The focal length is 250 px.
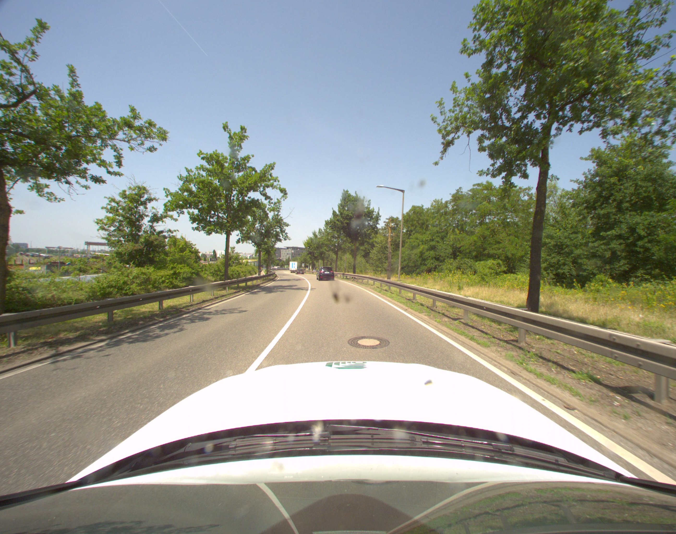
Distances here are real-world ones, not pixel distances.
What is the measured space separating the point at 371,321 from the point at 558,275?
2359cm

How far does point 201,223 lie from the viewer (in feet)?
47.6

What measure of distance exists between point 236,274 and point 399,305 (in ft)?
83.2

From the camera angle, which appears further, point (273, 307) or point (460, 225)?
point (460, 225)

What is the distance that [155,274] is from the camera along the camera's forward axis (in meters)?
14.8

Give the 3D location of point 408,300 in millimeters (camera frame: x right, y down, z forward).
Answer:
(2686, 1404, 10357)

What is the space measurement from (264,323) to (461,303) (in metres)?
5.19

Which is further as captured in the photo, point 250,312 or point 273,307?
point 273,307

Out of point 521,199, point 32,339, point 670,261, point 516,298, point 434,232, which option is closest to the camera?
point 32,339

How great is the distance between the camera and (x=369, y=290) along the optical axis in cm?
1572

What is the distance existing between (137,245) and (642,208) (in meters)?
29.8

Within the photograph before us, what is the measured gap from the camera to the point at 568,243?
1622 centimetres

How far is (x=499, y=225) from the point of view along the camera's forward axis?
30.8 metres

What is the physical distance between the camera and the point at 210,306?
1016cm

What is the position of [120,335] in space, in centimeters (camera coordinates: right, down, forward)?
(-522, 161, 593)

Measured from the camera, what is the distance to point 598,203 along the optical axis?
15.7 meters

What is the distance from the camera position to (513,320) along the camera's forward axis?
4410mm

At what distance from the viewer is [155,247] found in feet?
55.4

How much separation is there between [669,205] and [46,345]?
24546mm

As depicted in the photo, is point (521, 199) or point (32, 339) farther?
point (521, 199)

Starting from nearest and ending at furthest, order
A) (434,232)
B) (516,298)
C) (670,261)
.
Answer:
(516,298)
(670,261)
(434,232)

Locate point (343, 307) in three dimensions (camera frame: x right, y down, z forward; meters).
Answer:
(0.04, 1.56, 9.60)

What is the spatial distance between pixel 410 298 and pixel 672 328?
6922 millimetres
